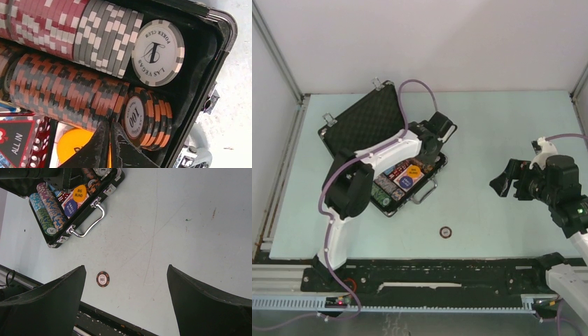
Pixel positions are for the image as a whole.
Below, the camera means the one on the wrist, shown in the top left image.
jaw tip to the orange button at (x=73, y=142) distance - 5 cm.
